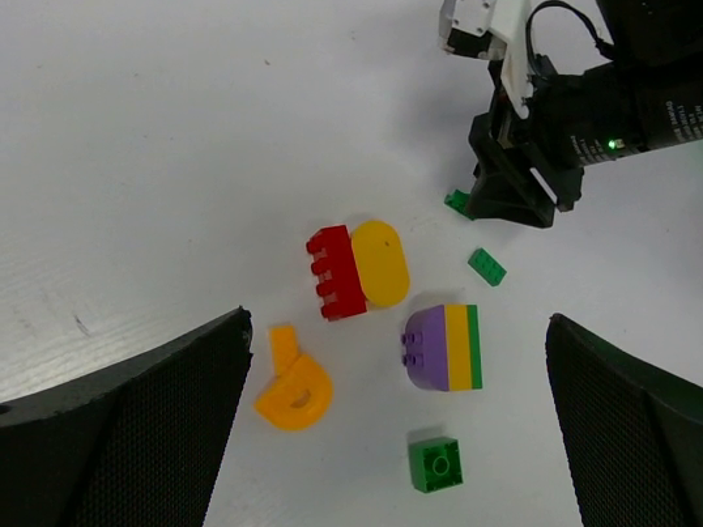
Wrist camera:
- Report the distance the green square brick at (x=434, y=459) lies ahead of the fingertips along the gripper's heading.
- Around 1.7 inches.
- 2 inches forward along the gripper axis — would that still leave it short of the purple-yellow-green block? Answer yes or no.
- Yes.
- Side offset from my fingertips to the purple-yellow-green block?
- Right 0.8 inches.
